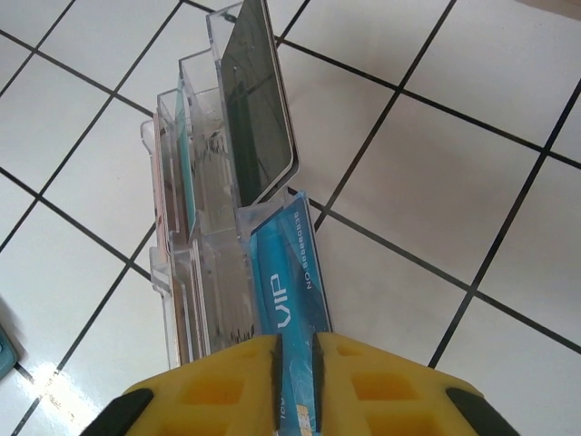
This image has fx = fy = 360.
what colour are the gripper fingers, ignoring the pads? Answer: yellow with black edges
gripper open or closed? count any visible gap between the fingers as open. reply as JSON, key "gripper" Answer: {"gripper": "open"}
how much further is the surface at (x=102, y=266) than the surface at (x=570, y=300) from the cam Answer: ~0.053 meters
Let me check the distance from the surface at (x=566, y=128) to the blue card at (x=289, y=272). Answer: ~0.211 meters
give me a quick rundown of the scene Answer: A clear plastic holder with several stepped compartments sits on a white tiled floor with dark grout lines. It holds a few flat cards, including a blue one with white lettering and a larger dark grey one. The yellow and black gripper is at the bottom of the frame, and part of a teal object shows at the left edge.
How far into the scene is the blue card at (x=289, y=272), counting from the camera? Answer: ~0.133 meters
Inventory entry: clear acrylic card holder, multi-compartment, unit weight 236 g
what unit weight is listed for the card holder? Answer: 236 g
